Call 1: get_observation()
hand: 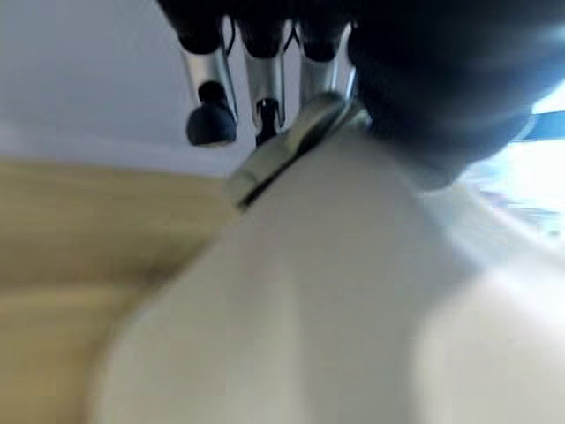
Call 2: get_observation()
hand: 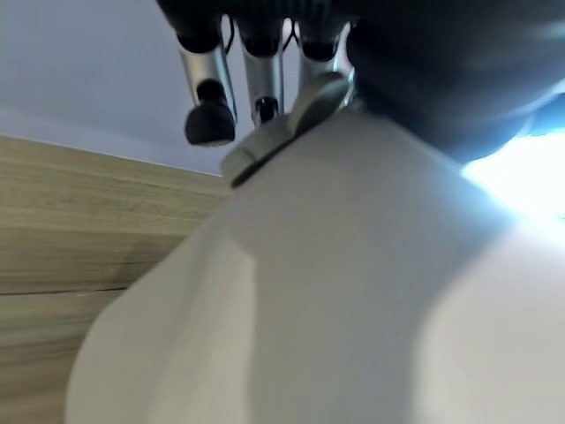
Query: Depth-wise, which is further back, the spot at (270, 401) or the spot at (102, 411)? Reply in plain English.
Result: The spot at (102, 411) is more distant.
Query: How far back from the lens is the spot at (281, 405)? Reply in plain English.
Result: Depth: 7.3 cm.
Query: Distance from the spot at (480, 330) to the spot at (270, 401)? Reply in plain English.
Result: Around 5.7 cm.
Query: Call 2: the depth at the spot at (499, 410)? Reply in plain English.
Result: I'd estimate 6.8 cm.
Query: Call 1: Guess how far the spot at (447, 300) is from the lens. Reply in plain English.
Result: That's 7.7 cm.
